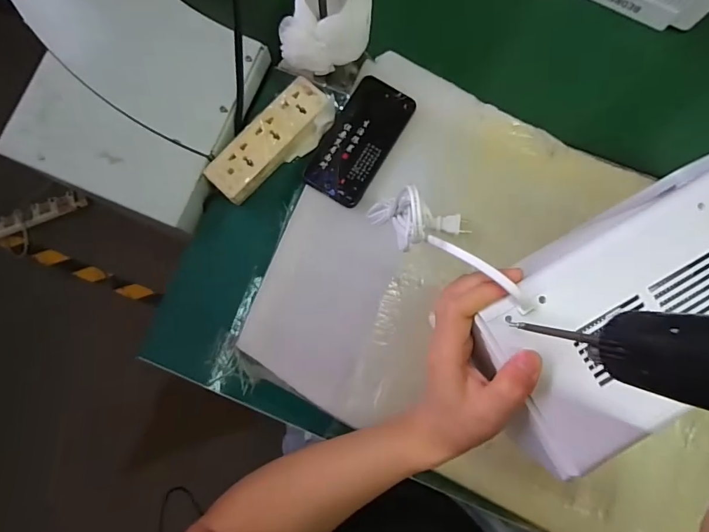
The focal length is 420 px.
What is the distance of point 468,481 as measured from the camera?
45.9cm

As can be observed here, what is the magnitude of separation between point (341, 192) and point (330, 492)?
31.2cm

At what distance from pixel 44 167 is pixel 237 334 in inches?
11.65

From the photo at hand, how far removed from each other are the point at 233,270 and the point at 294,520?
27.5cm

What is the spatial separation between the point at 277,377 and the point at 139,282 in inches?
40.88

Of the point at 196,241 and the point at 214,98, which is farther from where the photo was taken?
the point at 214,98

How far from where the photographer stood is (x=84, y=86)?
1.619 feet

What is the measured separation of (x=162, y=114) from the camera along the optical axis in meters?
0.58

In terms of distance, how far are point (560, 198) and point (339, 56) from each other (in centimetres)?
31.5

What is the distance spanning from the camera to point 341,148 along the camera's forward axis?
1.634 feet

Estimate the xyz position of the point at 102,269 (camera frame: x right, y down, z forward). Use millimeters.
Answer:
(-791, 10, 1274)

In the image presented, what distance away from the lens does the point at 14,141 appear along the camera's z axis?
0.47 m

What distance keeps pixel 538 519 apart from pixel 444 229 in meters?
0.33

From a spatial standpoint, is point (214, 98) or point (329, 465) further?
point (214, 98)

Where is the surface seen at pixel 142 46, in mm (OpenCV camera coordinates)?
(-290, -301, 559)

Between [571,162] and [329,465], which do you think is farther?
[571,162]

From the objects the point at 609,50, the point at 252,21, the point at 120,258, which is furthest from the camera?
the point at 120,258

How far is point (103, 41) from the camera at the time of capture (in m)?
0.52

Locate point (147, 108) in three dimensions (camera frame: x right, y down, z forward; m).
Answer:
(-0.287, -0.217, 0.566)

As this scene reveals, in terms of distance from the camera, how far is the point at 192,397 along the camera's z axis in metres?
0.69

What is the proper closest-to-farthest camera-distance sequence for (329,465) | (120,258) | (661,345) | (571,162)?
(661,345) < (329,465) < (571,162) < (120,258)

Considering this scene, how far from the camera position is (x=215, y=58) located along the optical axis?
0.64 metres

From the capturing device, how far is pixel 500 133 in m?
0.51
